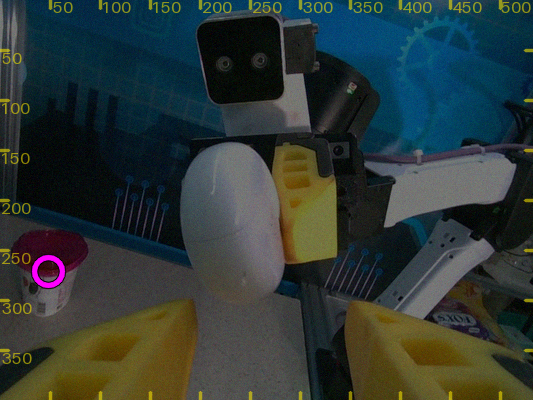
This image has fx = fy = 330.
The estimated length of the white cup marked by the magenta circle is 4.9 inches.
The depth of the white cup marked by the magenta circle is 17.4 inches.
